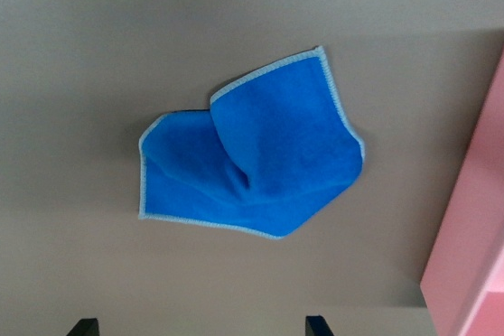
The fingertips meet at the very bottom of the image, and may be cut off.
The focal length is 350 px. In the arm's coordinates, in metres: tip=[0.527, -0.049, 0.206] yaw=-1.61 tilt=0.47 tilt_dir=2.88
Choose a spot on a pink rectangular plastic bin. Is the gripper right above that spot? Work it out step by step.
Pink rectangular plastic bin: pixel (469, 276)
Spot straight below the gripper: (234, 148)
Offset right in the image ≈ 0.220 m
Offset up in the image ≈ -0.099 m
Image right, in the arm's axes = (cos(yaw), sin(yaw)) = (cos(-1.61), sin(-1.61)) = (-0.039, -0.999)
Image up, in the arm's axes = (-sin(yaw), cos(yaw)) = (0.999, -0.039)
Move = offset right × image right + offset up × image up = 0.220 × (-0.039, -0.999) + (-0.099) × (0.999, -0.039) = (-0.107, -0.216) m
Goal = tip + move = (0.527, -0.049) + (-0.107, -0.216) = (0.420, -0.265) m
Length of the move = √((-0.107)² + (-0.216)²) = 0.241 m
Lined up (within 0.02 m)? 0.241 ≥ 0.02, so no
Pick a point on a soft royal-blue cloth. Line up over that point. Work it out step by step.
Soft royal-blue cloth: pixel (254, 163)
Spot straight below the gripper: (234, 148)
Offset right in the image ≈ 0.018 m
Offset up in the image ≈ -0.011 m
Image right, in the arm's axes = (cos(yaw), sin(yaw)) = (cos(-1.61), sin(-1.61)) = (-0.039, -0.999)
Image up, in the arm's axes = (-sin(yaw), cos(yaw)) = (0.999, -0.039)
Move = offset right × image right + offset up × image up = 0.018 × (-0.039, -0.999) + (-0.011) × (0.999, -0.039) = (-0.012, -0.018) m
Goal = tip + move = (0.527, -0.049) + (-0.012, -0.018) = (0.515, -0.067) m
Length of the move = √((-0.012)² + (-0.018)²) = 0.022 m
Lined up before moving (within 0.02 m)? 0.022 ≥ 0.02, so no
